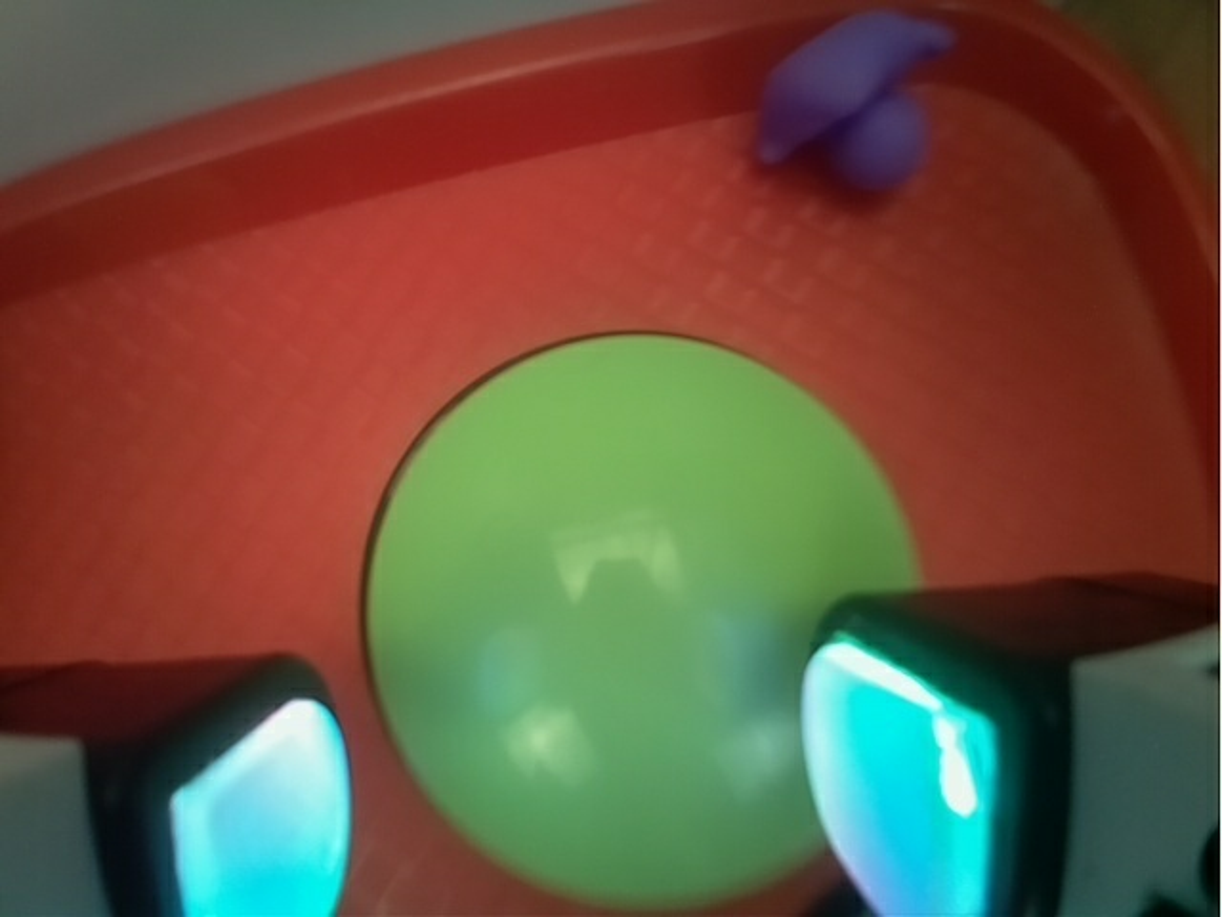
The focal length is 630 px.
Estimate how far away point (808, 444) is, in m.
0.081
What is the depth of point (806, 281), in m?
0.121
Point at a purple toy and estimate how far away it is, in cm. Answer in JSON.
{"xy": [850, 106], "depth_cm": 10.2}
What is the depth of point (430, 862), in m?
0.105
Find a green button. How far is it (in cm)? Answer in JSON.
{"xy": [631, 612], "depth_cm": 7.6}
